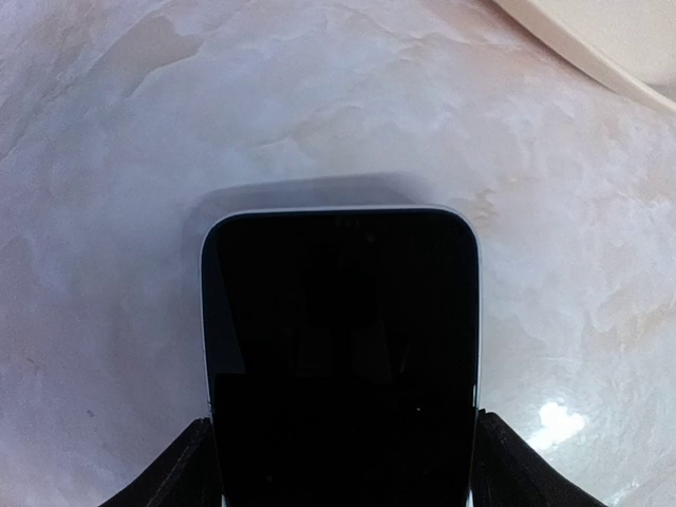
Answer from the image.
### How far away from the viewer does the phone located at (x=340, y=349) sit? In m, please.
About 0.088m from the camera.

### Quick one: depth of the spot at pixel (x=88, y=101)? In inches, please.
Approximately 3.9in.

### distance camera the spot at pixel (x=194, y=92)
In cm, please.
Its depth is about 10.2cm.

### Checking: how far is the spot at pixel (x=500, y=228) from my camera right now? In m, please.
The depth is 0.107m.

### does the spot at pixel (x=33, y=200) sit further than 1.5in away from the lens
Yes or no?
yes

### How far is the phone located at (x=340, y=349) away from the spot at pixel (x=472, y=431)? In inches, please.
That's roughly 1.7in.

